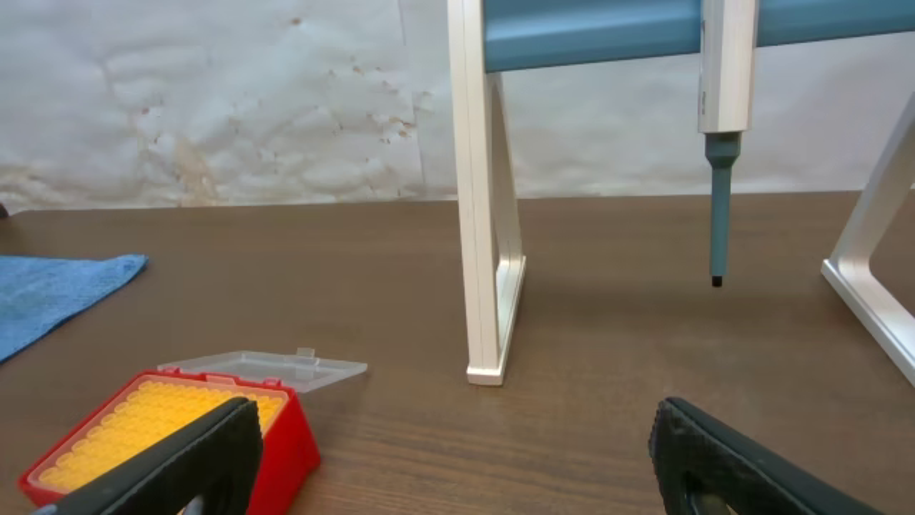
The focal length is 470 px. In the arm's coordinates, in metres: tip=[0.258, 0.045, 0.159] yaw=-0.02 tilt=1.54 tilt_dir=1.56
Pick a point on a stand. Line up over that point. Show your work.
Stand: pixel (486, 215)
Spot straight below the gripper: below the picture
Offset right in the picture ~ 0.010 m
Offset up in the picture ~ 0.214 m
Picture right, in the arm's axes = (cos(yaw), sin(yaw)) = (cos(-0.02), sin(-0.02)) = (1.000, -0.020)
Picture up, in the arm's axes = (-sin(yaw), cos(yaw)) = (0.020, 1.000)
Move = offset right * picture right + offset up * picture up = 0.010 * (1.000, -0.020) + 0.214 * (0.020, 1.000) = (0.014, 0.214) m
Target = tip + move = (0.258, 0.045) + (0.014, 0.214) = (0.272, 0.259) m
Length of the move = sqrt(0.014**2 + 0.214**2) = 0.214 m
Lined up before moving (within 0.02 m)? 0.214 >= 0.02, so no
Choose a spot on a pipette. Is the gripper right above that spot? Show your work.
Pipette: pixel (722, 129)
Spot straight below the gripper: below the picture
Offset right in the picture ~ 0.138 m
Offset up in the picture ~ 0.179 m
Picture right, in the arm's axes = (cos(yaw), sin(yaw)) = (cos(-0.02), sin(-0.02)) = (1.000, -0.020)
Picture up, in the arm's axes = (-sin(yaw), cos(yaw)) = (0.020, 1.000)
Move = offset right * picture right + offset up * picture up = 0.138 * (1.000, -0.020) + 0.179 * (0.020, 1.000) = (0.142, 0.176) m
Target = tip + move = (0.258, 0.045) + (0.142, 0.176) = (0.400, 0.221) m
Length of the move = sqrt(0.142**2 + 0.176**2) = 0.226 m
Lined up (within 0.02 m)? 0.226 >= 0.02, so no
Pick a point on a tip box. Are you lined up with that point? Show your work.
Tip box: pixel (140, 417)
Spot straight below the gripper: below the picture
Offset right in the picture ~ -0.208 m
Offset up in the picture ~ 0.120 m
Picture right, in the arm's axes = (cos(yaw), sin(yaw)) = (cos(-0.02), sin(-0.02)) = (1.000, -0.020)
Picture up, in the arm's axes = (-sin(yaw), cos(yaw)) = (0.020, 1.000)
Move = offset right * picture right + offset up * picture up = -0.208 * (1.000, -0.020) + 0.120 * (0.020, 1.000) = (-0.206, 0.124) m
Target = tip + move = (0.258, 0.045) + (-0.206, 0.124) = (0.052, 0.169) m
Length of the move = sqrt((-0.206)**2 + 0.124**2) = 0.240 m
Lined up (within 0.02 m)? 0.240 >= 0.02, so no
